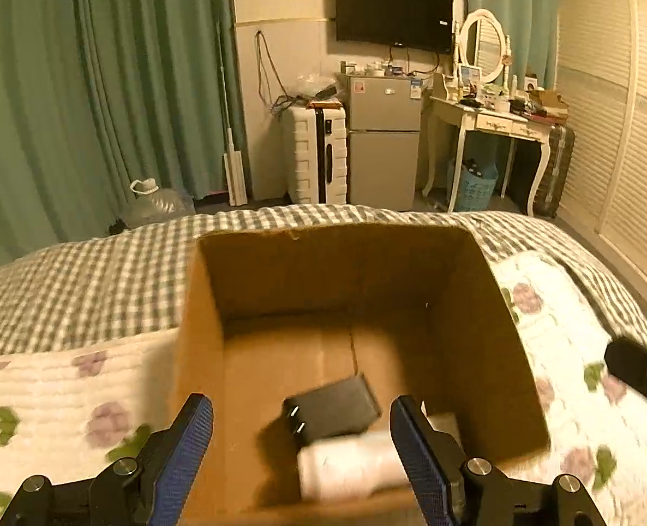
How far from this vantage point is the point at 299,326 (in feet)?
0.996

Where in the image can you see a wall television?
(393,15)

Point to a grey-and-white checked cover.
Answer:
(57,296)

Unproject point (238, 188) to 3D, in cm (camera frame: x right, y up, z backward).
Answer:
(-53.5, 48.8, -208.3)

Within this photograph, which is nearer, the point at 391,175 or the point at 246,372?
the point at 246,372

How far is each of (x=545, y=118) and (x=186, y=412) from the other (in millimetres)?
2284

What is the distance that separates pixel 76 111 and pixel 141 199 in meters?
0.801

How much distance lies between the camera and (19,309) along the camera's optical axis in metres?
0.298

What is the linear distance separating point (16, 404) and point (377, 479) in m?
0.342

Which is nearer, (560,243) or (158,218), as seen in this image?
(560,243)

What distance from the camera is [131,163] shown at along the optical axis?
1.827 m

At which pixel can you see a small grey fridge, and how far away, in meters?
(384,143), 1.703 meters

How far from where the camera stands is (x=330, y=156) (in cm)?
166.0

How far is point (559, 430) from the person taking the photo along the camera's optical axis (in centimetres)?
22.4

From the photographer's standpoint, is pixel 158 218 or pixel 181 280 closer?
pixel 181 280

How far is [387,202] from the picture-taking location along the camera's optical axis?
6.273 feet

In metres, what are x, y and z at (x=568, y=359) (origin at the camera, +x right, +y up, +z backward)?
(0.265, -0.089, -0.278)

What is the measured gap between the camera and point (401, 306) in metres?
0.325

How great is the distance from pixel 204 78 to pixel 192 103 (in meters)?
0.169

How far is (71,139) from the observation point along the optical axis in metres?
1.305
